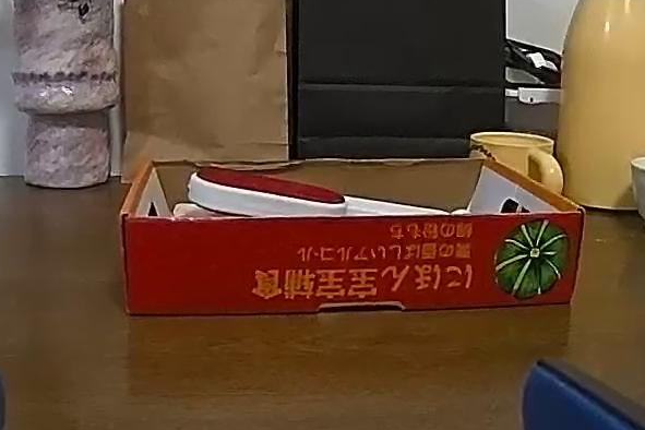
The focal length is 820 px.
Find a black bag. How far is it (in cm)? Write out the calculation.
Pixel: (399, 44)
Opposite edges: (293, 1), (505, 3)
Size in pixels = sqrt((505 - 293)^2 + (3 - 1)^2) = 212 px
Physical size: about 25.7 cm
Depth = focal length * physical size / size in pixels = 820 * 25.7 / 212 = 99.4 cm
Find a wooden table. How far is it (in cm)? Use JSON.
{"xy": [272, 409], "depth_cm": 42.4}
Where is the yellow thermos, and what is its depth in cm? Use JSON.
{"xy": [618, 76], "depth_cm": 83.9}
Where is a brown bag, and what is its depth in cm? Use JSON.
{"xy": [203, 71], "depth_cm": 99.6}
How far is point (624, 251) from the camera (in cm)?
70.9
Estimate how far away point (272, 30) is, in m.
0.991
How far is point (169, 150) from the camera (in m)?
1.006
